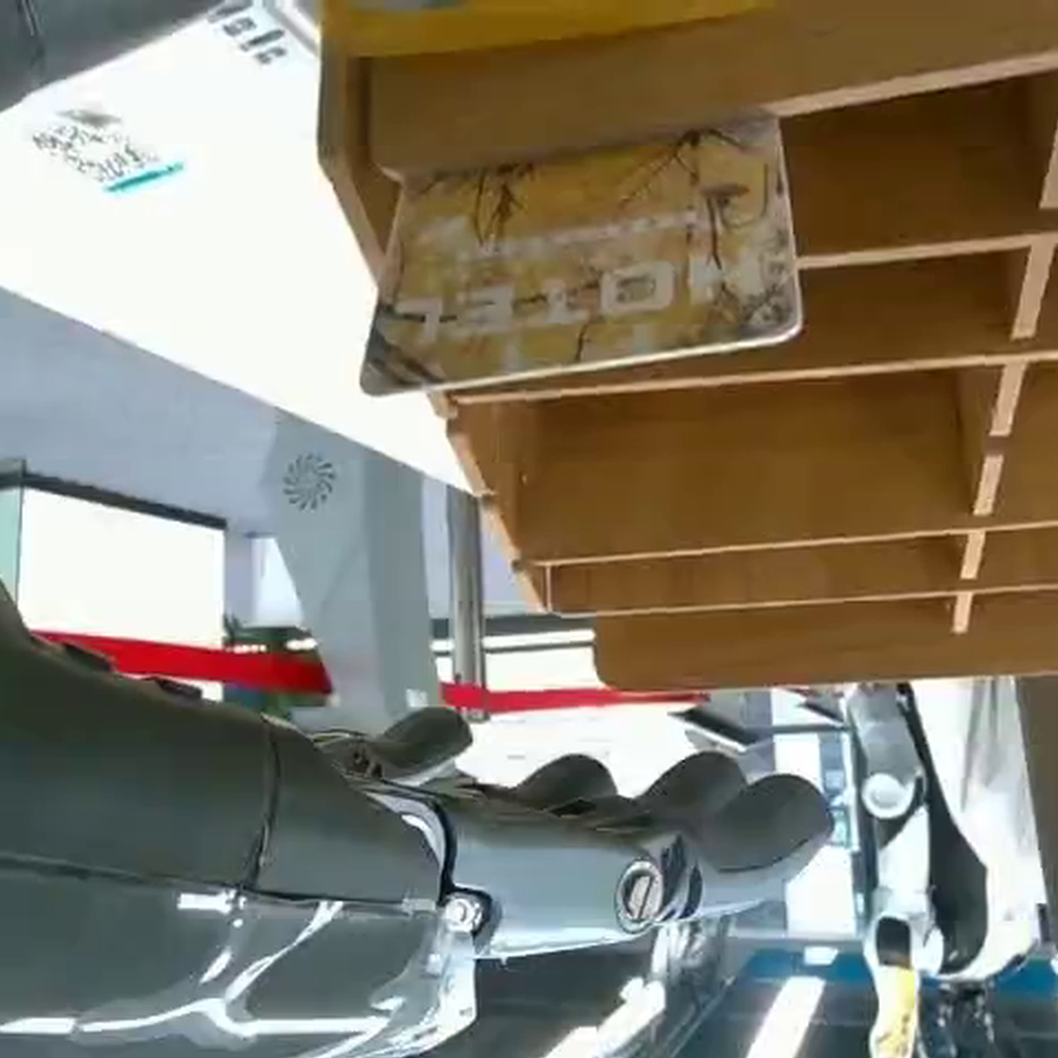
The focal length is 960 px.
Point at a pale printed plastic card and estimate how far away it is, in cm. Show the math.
Position in the image: (593, 263)
Edges: (381, 285), (792, 227)
Apparent size = √((792 - 381)² + (285 - 227)²) = 415 px
True size ≈ 5.6 cm
Depth = focal length · true size / apparent size = 960 · 5.6 / 415 = 13.0 cm
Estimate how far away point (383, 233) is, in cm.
14.7
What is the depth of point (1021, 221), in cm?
14.2
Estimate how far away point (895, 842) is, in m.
1.781
